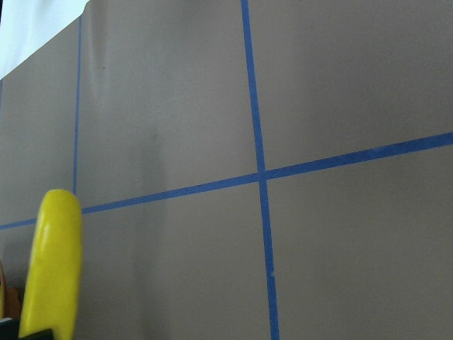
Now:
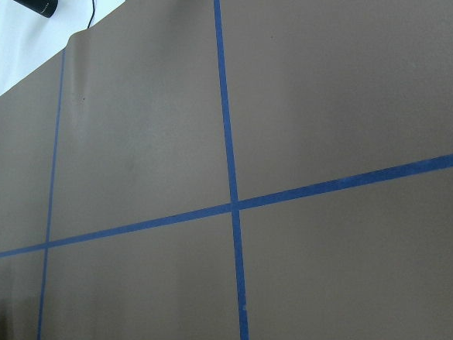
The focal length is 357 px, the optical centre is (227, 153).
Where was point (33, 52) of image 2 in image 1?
[47, 19]
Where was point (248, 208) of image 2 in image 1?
[276, 178]
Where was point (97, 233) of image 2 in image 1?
[123, 201]
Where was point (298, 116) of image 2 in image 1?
[328, 85]
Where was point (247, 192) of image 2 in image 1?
[274, 162]
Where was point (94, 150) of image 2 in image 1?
[117, 120]
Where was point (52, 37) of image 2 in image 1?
[65, 4]
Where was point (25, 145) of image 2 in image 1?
[47, 115]
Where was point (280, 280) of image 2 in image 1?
[309, 248]
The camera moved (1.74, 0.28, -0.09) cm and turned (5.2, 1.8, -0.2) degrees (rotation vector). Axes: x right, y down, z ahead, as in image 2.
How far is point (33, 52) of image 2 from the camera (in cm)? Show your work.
In image 1: (47, 19)
Lens distortion: small
Without the rotation = (47, 19) rotated by (-5.2, -1.8, 0.2) degrees = (39, 52)
Disparity in x = 39 - 33 = 6 px, too small to triangulate
Depth ≈ 109.5 cm
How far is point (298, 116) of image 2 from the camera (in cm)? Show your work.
In image 1: (328, 85)
Lens distortion: small
Without the rotation = (328, 85) rotated by (-5.2, -1.8, 0.2) degrees = (315, 119)
Disparity in x = 315 - 298 = 17 px
Pixels from centre = 315 - 227 = 88 px
Depth = (focal length · move right - pixels from centre · move ahead) / disparity = (357 · 1.74 - 88 · (-0.09)) / 17 = (621.18 - (-7.92)) / 17 = 629.1 / 17 = 37.0 cm
